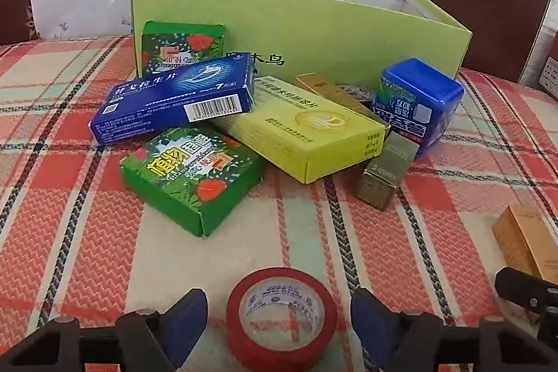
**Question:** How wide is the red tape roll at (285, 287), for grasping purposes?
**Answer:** About 5 centimetres.

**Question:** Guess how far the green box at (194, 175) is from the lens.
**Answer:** About 20 centimetres.

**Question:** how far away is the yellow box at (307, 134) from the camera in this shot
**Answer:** About 20 centimetres.

